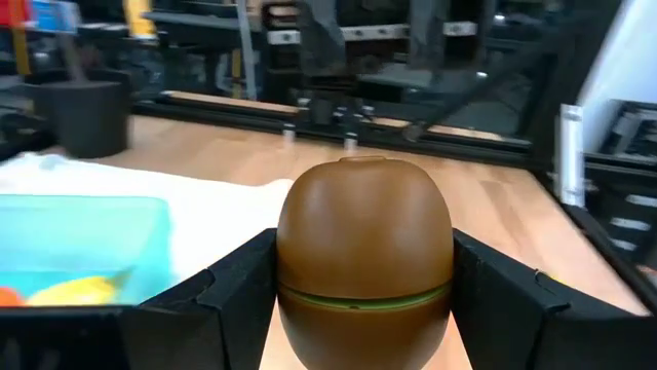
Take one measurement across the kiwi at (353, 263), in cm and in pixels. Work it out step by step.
Actual span ≈ 4.6 cm
Opposite edges: (277, 263), (453, 263)
Span in the image = 453 − 277 = 176 px
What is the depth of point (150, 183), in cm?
39.7
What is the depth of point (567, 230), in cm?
39.8
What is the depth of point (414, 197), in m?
0.080
